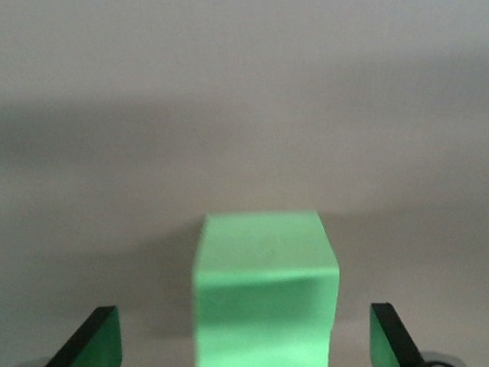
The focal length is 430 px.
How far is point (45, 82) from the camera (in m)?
0.195
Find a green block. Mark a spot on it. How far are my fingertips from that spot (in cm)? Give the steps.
Where the fingertips would meet: pixel (247, 310), depth ≈ 16.4 cm
Green block: pixel (266, 266), depth ≈ 17.1 cm
Ahead = object depth − fingertip depth = 17.1 − 16.4 = 0.7 cm
Right of the fingertips ≈ 0.7 cm
Down from the fingertips ≈ -1.5 cm
Total distance = √(ahead² + right² + down²) = √(0.7² + 0.7² + (-1.5)²) = 1.8 cm
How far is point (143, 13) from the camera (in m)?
0.189
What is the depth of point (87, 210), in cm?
21.7
